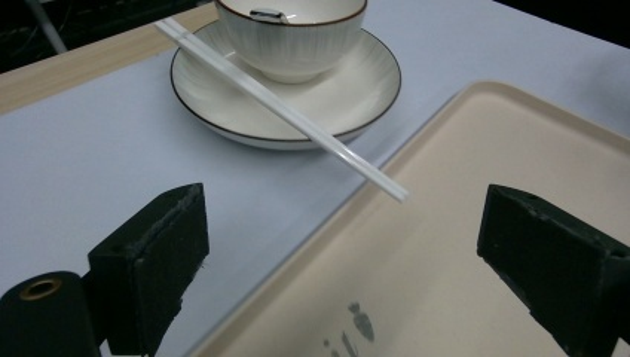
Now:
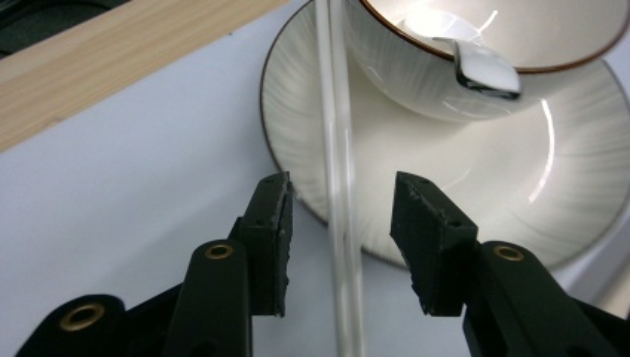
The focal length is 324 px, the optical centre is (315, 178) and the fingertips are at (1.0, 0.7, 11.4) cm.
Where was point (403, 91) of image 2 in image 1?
[255, 56]
